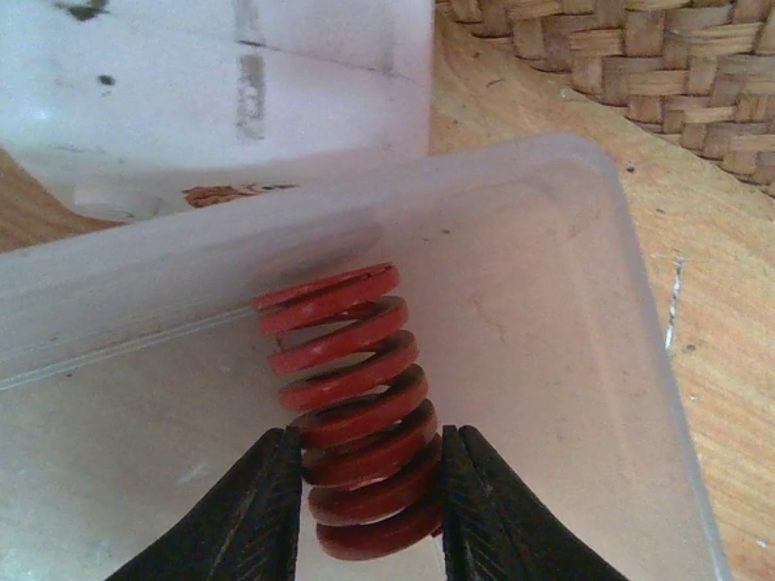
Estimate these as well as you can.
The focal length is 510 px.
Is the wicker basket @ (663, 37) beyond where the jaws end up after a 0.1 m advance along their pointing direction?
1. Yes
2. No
2
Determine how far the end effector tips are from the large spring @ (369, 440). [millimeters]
7 mm.
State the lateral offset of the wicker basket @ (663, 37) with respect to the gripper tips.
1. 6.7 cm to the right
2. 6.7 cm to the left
1
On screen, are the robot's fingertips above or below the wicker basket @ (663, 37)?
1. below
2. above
1
